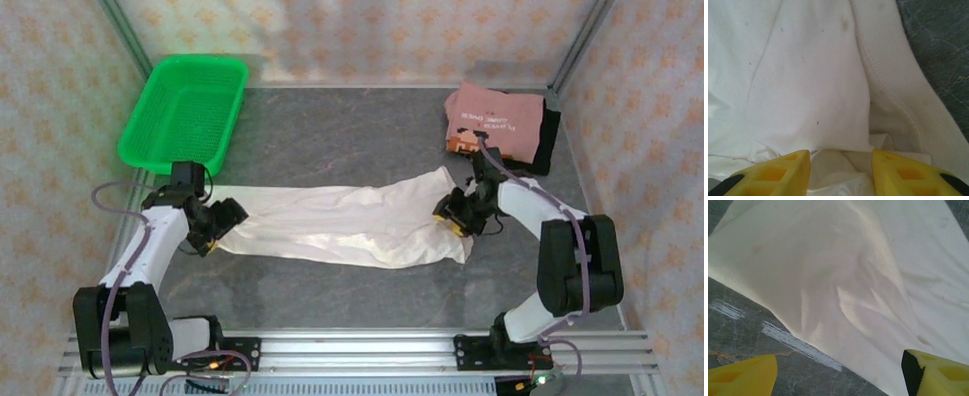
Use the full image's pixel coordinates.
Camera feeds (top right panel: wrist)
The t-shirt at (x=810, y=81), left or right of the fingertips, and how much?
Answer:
2.2 cm to the left, approximately.
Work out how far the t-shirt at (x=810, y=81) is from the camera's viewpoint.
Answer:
About 11.4 cm from the camera.
